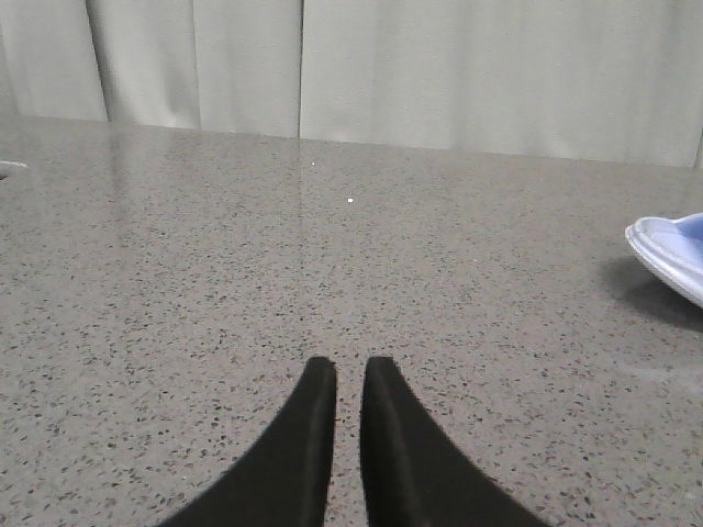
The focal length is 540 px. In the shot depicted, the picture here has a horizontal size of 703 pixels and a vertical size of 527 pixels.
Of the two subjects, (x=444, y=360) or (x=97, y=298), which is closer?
(x=444, y=360)

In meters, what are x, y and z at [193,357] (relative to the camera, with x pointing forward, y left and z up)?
(0.256, 0.075, -0.054)

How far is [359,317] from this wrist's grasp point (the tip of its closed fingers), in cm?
17.6

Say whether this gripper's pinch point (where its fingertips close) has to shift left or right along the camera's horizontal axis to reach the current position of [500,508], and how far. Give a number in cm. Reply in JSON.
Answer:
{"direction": "right", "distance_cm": 1.8}

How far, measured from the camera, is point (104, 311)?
0.288 m

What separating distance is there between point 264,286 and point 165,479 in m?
0.140

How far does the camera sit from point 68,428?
0.213 metres

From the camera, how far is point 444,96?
1.943 feet

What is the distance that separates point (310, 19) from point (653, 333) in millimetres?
436

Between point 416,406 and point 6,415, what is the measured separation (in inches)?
7.86

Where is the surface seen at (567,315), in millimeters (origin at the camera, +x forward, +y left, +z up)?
(304, -120, -41)

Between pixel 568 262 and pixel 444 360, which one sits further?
pixel 568 262

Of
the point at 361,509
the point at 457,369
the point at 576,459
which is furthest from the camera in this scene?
the point at 457,369

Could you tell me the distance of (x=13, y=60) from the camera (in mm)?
618

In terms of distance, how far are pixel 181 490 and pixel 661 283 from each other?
302 millimetres

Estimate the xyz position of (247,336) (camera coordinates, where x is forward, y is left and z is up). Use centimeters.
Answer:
(27.2, 5.2, -4.8)

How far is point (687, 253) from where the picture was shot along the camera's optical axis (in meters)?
0.294

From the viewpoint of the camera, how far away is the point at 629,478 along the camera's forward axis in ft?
0.665

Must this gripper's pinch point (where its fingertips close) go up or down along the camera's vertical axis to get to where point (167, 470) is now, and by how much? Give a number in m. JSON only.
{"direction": "down", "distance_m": 0.049}

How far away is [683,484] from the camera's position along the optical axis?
201mm

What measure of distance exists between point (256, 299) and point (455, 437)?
5.41 inches

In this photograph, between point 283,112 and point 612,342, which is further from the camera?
point 283,112

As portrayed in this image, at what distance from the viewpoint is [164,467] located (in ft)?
0.650

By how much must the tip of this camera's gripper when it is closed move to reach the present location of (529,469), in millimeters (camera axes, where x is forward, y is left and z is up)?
(88, -67, -52)

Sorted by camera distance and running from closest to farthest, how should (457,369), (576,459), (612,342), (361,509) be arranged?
1. (361,509)
2. (576,459)
3. (457,369)
4. (612,342)

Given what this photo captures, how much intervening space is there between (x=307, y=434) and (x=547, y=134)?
0.580m

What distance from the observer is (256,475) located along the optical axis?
0.229 feet
